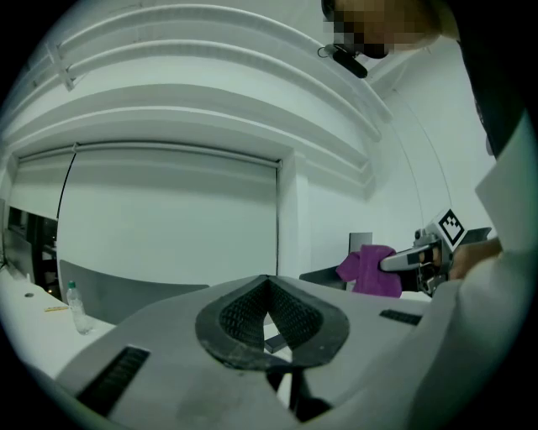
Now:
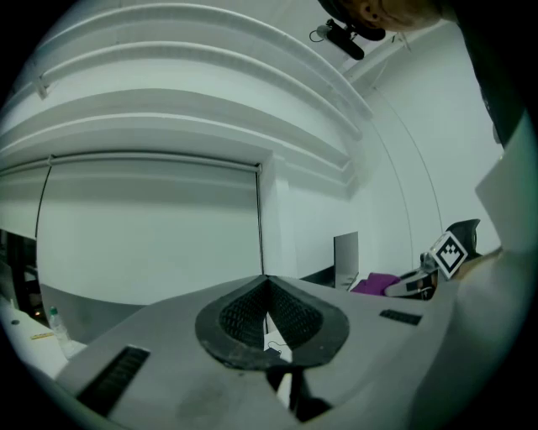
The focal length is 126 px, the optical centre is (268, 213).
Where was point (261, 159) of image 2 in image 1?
[282, 155]
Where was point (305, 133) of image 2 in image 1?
[325, 132]
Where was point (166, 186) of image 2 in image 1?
[192, 176]
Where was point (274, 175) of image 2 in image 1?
[294, 171]
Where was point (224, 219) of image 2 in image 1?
[244, 211]
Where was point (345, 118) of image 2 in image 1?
[365, 119]
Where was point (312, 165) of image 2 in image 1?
[331, 163]
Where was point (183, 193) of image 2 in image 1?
[207, 184]
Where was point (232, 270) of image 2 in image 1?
[249, 259]
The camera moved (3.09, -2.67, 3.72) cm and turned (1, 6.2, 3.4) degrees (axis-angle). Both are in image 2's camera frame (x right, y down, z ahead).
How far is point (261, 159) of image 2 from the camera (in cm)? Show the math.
In image 1: (282, 155)
Lens distortion: small
With the camera's turn undone = (282, 155) rotated by (-1, -6.2, -3.4) degrees = (265, 158)
Disparity in x = 265 - 261 = 4 px, too small to triangulate
Depth ~ 88.0 cm
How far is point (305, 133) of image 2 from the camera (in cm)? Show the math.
In image 1: (325, 132)
Lens distortion: too large to triangulate
Depth ~ 89.8 cm
